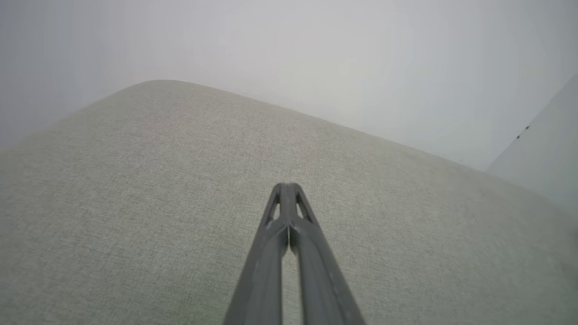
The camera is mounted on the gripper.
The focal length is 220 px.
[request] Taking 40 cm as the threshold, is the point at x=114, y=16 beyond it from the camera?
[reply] yes
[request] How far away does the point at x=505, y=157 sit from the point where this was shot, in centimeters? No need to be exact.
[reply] approximately 73 cm
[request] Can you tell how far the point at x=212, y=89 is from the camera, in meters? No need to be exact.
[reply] approximately 0.50 m
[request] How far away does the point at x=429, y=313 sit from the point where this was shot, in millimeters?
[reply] approximately 198 mm
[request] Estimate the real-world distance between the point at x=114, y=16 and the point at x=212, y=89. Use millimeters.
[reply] approximately 356 mm
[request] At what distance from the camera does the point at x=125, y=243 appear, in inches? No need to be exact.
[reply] approximately 7 in
